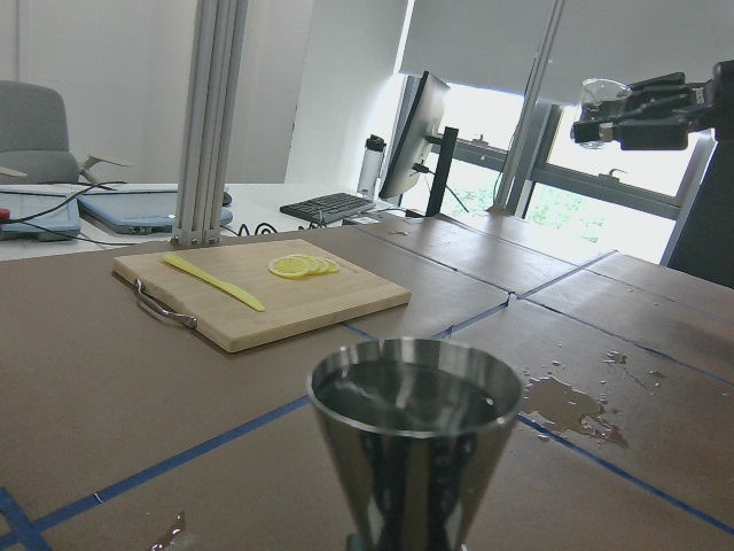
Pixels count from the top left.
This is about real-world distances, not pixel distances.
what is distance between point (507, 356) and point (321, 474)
Approximately 35.7 cm.
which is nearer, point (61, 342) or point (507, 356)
Point (61, 342).
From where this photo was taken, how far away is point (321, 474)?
Approximately 40.8 cm.
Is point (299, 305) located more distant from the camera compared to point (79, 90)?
No.
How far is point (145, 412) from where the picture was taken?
Approximately 43.0 cm.
